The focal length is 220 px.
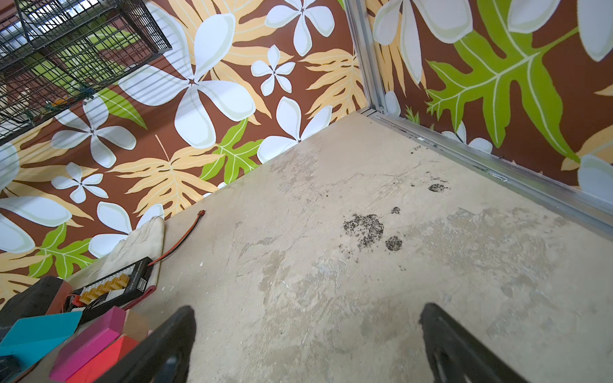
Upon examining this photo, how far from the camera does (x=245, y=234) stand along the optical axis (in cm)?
38.9

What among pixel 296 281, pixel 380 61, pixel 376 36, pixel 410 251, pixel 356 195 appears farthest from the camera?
pixel 380 61

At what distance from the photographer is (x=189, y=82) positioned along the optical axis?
18.92 inches

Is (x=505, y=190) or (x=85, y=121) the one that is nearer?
(x=505, y=190)

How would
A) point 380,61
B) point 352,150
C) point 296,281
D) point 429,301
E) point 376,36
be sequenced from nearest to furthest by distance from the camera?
point 429,301 < point 296,281 < point 352,150 < point 376,36 < point 380,61

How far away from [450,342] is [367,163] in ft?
1.107

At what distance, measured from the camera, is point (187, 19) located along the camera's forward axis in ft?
1.416

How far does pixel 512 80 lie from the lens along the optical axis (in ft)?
0.891

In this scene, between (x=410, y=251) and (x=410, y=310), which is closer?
(x=410, y=310)

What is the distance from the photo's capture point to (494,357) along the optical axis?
63 mm

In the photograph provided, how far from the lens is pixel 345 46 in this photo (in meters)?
0.527

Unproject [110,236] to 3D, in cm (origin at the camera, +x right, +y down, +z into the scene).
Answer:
(-51.5, 11.1, 59.2)

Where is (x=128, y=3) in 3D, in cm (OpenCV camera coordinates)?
(-30.0, -29.6, 37.6)

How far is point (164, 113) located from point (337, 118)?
412 mm

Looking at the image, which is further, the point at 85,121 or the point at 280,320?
the point at 85,121

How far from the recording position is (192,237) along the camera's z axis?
0.453 meters

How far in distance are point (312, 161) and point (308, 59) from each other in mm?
233

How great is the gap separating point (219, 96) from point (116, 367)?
52.7cm

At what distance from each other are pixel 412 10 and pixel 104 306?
67.2 centimetres

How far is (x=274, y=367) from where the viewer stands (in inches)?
8.64

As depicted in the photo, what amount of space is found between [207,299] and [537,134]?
18.58 inches

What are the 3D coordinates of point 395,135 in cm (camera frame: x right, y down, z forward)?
(16.3, -9.6, 41.3)

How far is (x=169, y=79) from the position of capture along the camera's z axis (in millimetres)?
469
